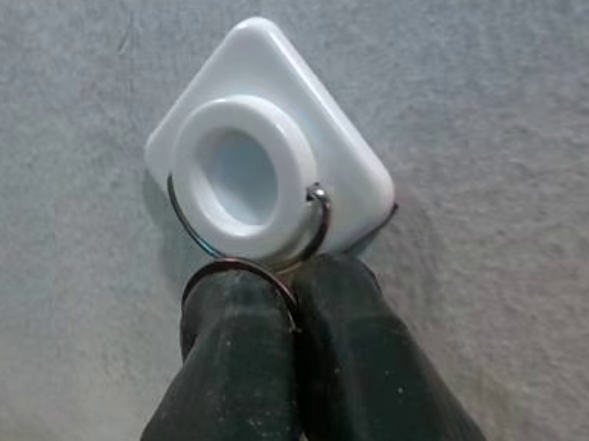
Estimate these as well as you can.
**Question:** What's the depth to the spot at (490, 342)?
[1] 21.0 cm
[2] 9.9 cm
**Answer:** 2

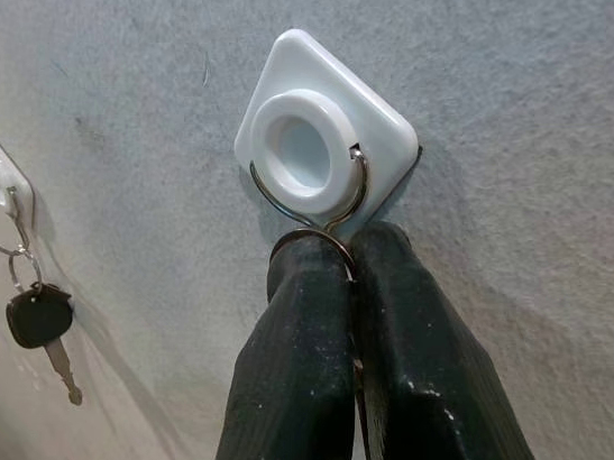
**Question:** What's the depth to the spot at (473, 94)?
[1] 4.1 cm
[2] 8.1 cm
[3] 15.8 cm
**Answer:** 2

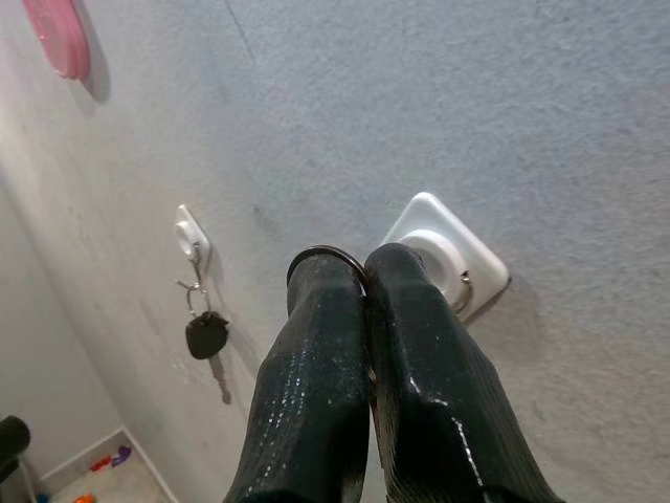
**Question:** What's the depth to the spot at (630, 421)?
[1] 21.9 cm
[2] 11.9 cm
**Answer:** 2

